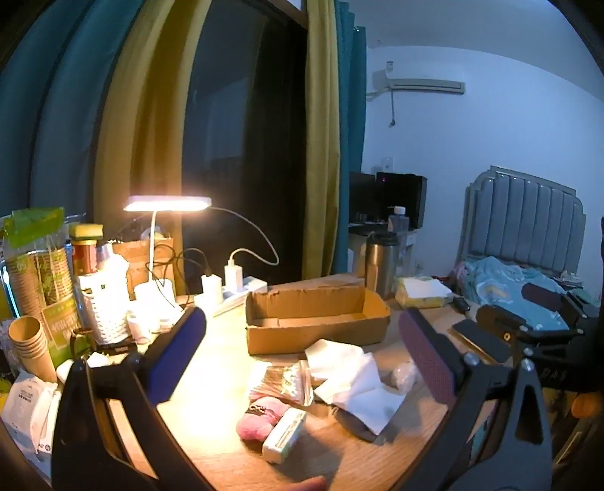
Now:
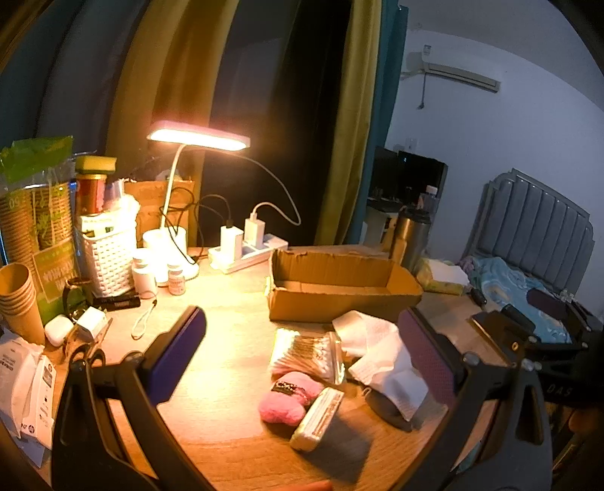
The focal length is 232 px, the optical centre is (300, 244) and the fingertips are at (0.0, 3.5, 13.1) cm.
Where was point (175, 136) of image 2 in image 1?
[146, 205]
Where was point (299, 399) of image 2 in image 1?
[268, 418]
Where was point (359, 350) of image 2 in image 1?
[326, 374]
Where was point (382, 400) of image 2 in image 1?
[349, 417]
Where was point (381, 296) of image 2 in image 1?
[349, 322]
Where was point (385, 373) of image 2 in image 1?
[348, 392]
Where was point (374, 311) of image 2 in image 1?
[342, 338]
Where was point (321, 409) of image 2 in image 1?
[284, 426]
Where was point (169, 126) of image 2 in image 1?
[139, 199]
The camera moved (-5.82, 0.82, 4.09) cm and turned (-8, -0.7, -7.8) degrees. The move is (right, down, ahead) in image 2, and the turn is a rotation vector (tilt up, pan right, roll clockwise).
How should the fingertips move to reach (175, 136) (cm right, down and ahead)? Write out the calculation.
Same point in image 1: (146, 205)
Lens distortion: too large to triangulate
Depth ≈ 23.0 cm
Right of the camera ≈ -15.1 cm
Down from the camera ≈ -13.1 cm
From the fingertips = (right, down, depth) - fingertips = (-15.1, -13.1, 23.0) - (0.0, 3.5, 13.1) = (-15.1, -16.6, 9.9) cm
Between the fingers? no
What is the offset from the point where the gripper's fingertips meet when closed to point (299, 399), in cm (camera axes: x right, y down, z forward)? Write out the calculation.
Same point in image 1: (268, 418)
Lens distortion: too large to triangulate
Depth ≈ 19.6 cm
Right of the camera ≈ -0.1 cm
Down from the camera ≈ 15.6 cm
From the fingertips = (right, down, depth) - fingertips = (-0.1, 15.6, 19.6) - (0.0, 3.5, 13.1) = (-0.1, 12.1, 6.5) cm
Between the fingers? no
